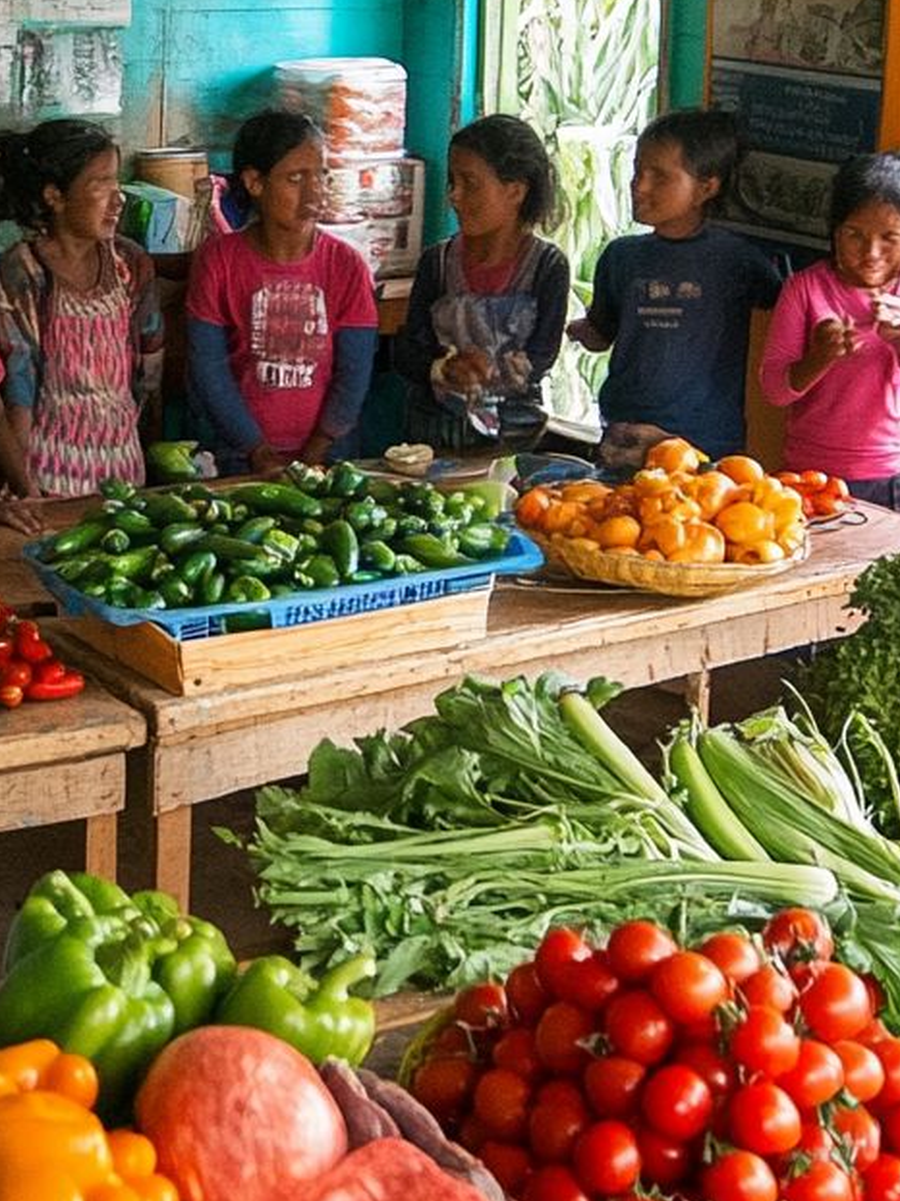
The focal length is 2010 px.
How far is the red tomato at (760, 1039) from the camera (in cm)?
203.3
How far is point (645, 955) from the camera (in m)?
2.133
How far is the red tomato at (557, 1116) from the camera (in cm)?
206.2
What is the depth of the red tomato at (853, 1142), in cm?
209.2
